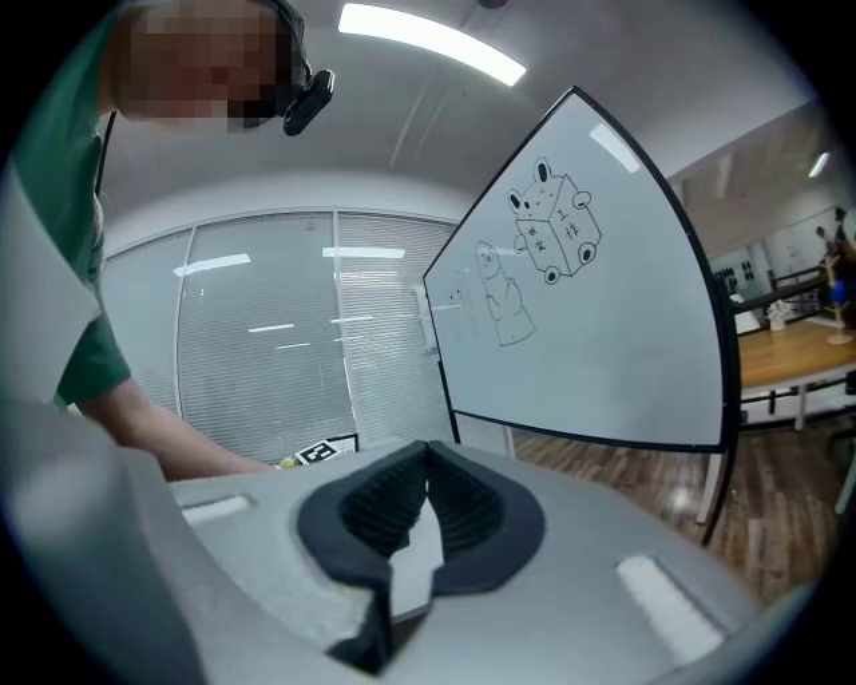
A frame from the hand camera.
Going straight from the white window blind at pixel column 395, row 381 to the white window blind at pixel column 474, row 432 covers 750 millimeters.
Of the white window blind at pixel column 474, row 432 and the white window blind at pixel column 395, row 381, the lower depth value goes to the white window blind at pixel column 395, row 381.
